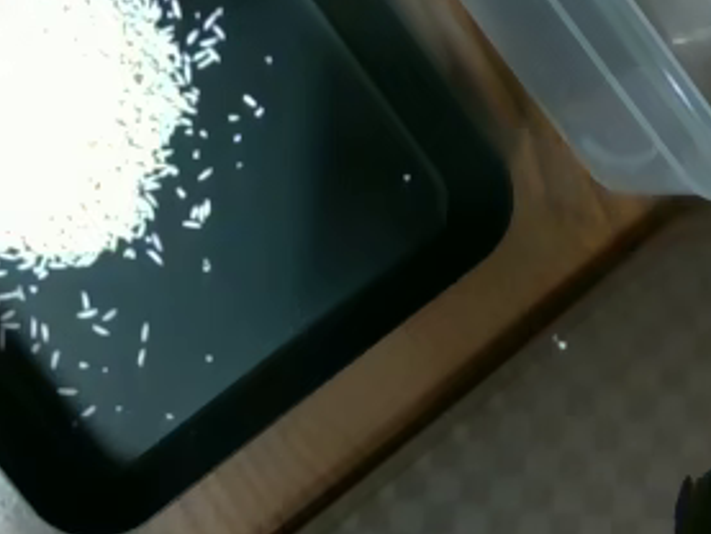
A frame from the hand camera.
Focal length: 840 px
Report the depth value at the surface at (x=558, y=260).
32.9 cm

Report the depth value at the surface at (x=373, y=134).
30.9 cm

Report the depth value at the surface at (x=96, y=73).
28.5 cm

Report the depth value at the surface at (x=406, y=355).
31.8 cm

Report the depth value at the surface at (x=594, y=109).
28.4 cm

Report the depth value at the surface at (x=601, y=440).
33.3 cm

